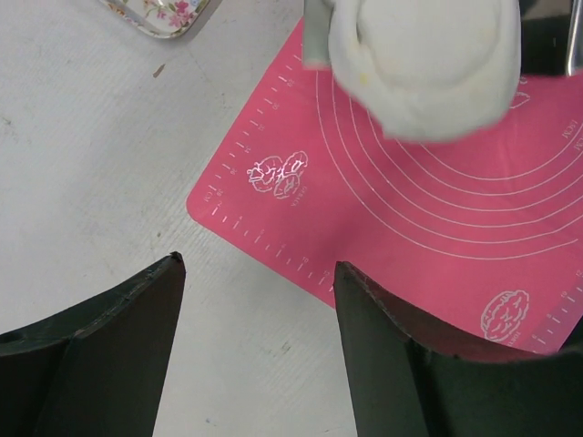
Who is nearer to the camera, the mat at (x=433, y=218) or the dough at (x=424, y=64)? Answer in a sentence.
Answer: Between the mat at (x=433, y=218) and the dough at (x=424, y=64), the one that comes first in depth is the dough.
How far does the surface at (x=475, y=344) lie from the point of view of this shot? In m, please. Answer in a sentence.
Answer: The camera sees the surface at (x=475, y=344) at a depth of 0.074 meters.
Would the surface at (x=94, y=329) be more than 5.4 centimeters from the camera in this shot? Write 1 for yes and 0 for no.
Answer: 1
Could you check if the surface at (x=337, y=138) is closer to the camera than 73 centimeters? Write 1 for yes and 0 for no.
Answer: 1
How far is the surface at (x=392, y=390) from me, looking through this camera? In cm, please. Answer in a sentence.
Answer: The surface at (x=392, y=390) appears at a camera distance of 8.1 centimeters.
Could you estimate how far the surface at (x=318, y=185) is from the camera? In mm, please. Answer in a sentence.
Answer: The estimated depth of the surface at (x=318, y=185) from the camera is 297 millimeters.
